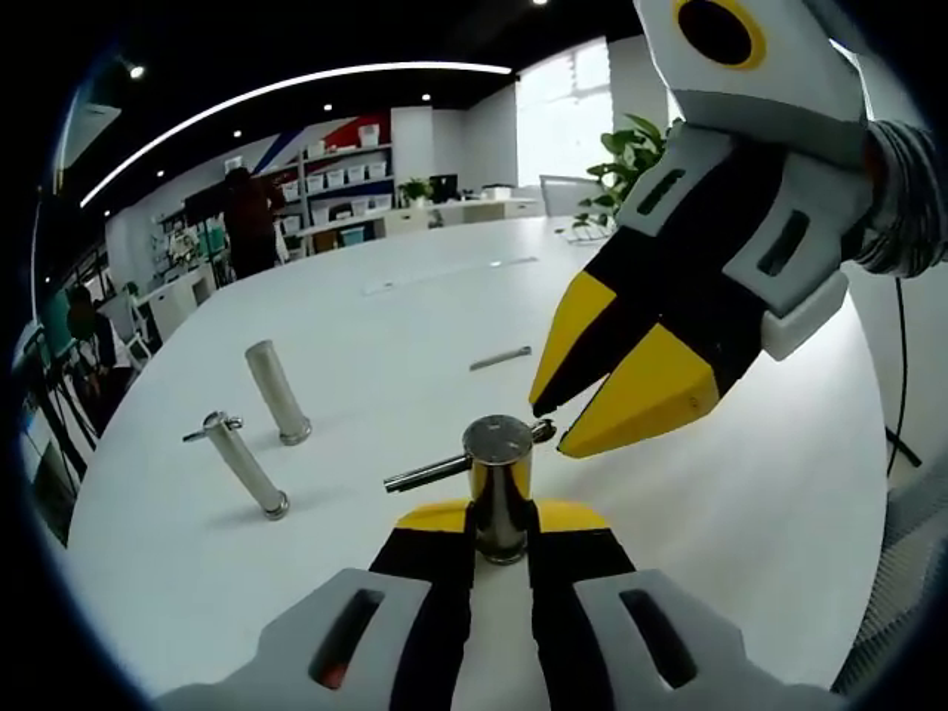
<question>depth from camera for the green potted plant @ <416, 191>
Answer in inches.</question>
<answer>111.5</answer>
